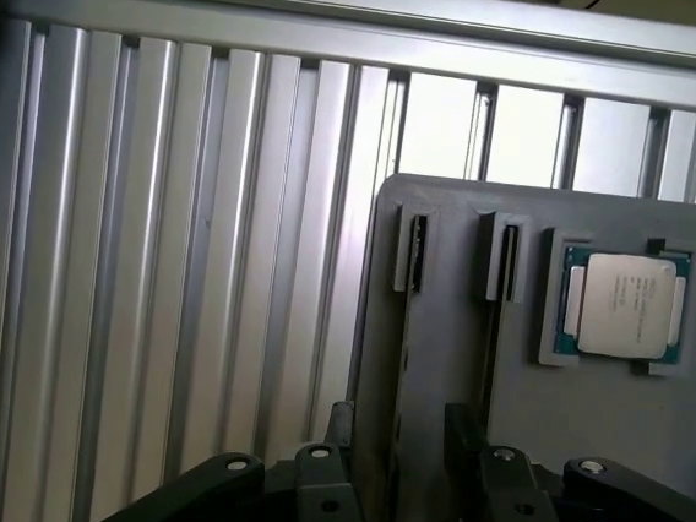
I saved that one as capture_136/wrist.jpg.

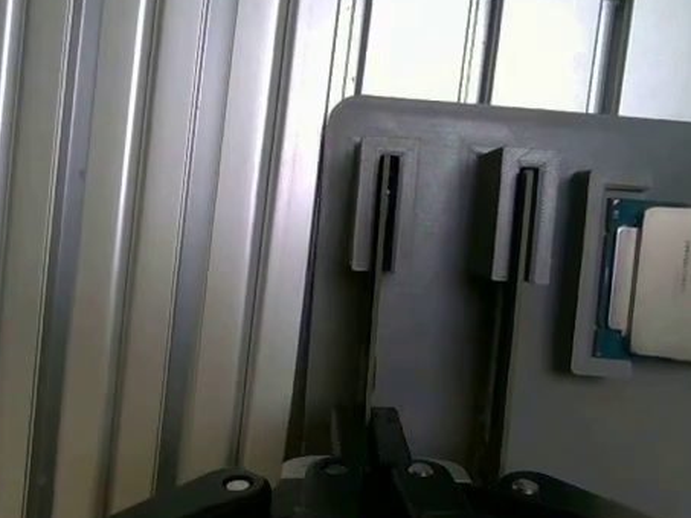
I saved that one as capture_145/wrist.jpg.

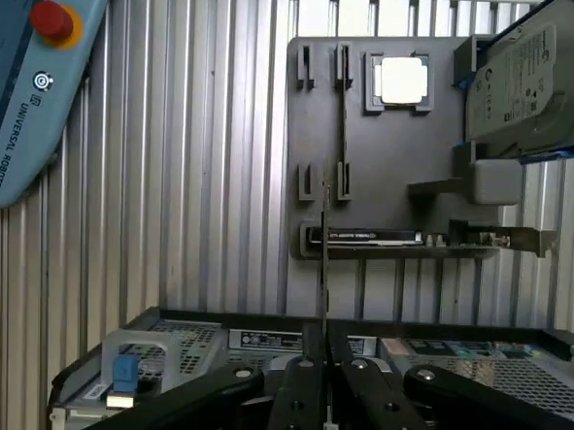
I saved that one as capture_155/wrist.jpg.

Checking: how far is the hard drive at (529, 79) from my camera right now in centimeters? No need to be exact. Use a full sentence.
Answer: The distance between the lens and the hard drive at (529, 79) is 27cm.
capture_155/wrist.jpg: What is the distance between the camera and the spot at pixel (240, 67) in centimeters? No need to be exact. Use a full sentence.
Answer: Looking through the camera, the spot at pixel (240, 67) is about 38cm away.
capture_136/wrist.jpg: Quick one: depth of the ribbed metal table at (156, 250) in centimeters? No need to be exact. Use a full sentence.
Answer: By my estimate, the ribbed metal table at (156, 250) is 22cm from the camera.
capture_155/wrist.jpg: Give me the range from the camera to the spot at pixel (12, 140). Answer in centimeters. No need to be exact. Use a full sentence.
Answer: The spot at pixel (12, 140) has a depth from the camera of 35cm.
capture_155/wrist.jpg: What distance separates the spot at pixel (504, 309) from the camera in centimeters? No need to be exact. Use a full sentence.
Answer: The picture puts the spot at pixel (504, 309) at a depth of 39cm.
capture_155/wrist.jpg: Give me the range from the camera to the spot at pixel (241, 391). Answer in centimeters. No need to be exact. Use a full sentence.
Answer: The z-distance from the camera to the spot at pixel (241, 391) is 10cm.
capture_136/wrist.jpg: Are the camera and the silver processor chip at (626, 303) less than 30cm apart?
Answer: Yep
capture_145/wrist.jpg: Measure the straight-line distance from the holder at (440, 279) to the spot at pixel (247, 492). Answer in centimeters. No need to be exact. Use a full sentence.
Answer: The direct distance between the holder at (440, 279) and the spot at pixel (247, 492) works out to 10cm.
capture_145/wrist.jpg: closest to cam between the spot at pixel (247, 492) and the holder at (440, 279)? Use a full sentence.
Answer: Checking the spot at pixel (247, 492) against the holder at (440, 279), the one with less depth is the spot at pixel (247, 492).
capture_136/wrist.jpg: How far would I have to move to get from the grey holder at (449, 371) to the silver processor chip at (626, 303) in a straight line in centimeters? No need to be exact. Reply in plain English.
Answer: Straight-line distance, the grey holder at (449, 371) to the silver processor chip at (626, 303): 8cm.
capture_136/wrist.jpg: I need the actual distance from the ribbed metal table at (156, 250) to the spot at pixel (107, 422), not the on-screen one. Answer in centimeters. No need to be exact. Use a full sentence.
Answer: As the crow flies, the ribbed metal table at (156, 250) to the spot at pixel (107, 422) is 8cm.
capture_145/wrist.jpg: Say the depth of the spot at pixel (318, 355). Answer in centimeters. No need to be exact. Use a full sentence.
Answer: The distance from the camera to the spot at pixel (318, 355) is 18cm.
